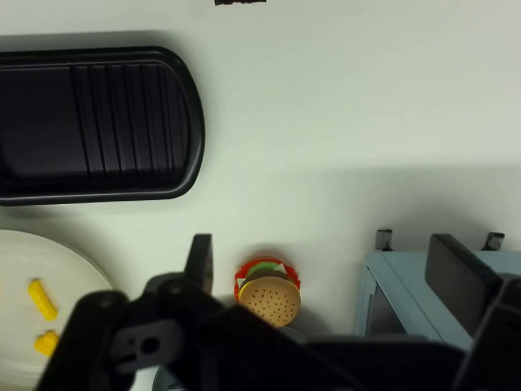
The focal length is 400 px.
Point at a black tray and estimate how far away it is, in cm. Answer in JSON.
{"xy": [35, 125], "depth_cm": 41.7}
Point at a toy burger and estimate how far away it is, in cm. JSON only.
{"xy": [271, 300], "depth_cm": 43.2}
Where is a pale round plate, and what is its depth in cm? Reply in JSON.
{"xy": [4, 347], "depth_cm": 51.5}
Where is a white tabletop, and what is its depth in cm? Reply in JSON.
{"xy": [304, 125], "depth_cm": 42.3}
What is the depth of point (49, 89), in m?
0.404
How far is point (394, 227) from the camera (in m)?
0.468
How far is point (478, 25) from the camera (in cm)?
39.0
